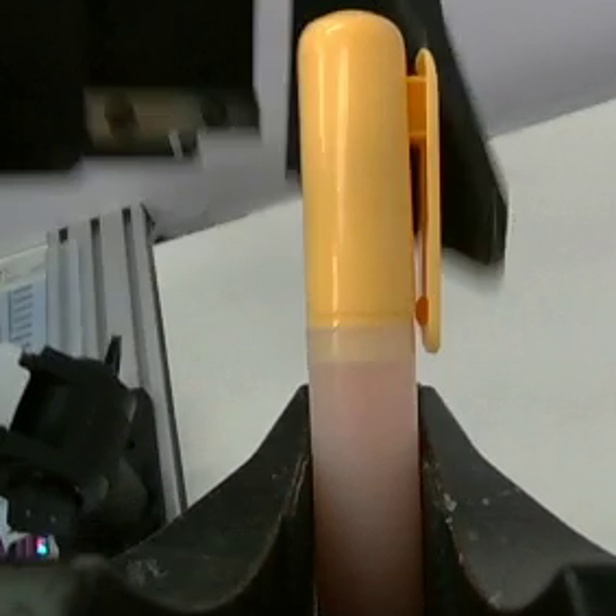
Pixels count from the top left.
Along whichever side is longest, how long is the orange-yellow cap at (366, 112)? Tell me briefly.
Answer: 3.8 cm end to end.
